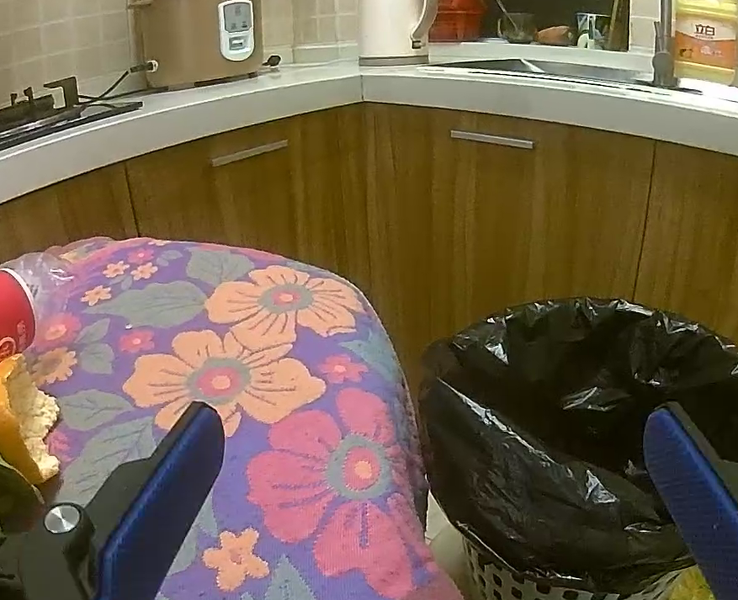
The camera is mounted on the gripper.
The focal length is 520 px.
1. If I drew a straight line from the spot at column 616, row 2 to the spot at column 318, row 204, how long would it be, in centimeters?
About 85.4cm.
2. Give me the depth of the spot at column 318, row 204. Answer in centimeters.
About 90.0cm.
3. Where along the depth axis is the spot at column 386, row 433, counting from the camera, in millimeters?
About 253mm.
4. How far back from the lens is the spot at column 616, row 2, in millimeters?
About 974mm.
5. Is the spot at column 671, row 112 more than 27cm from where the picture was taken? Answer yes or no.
Yes.
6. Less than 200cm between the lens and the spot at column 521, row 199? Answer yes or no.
Yes.
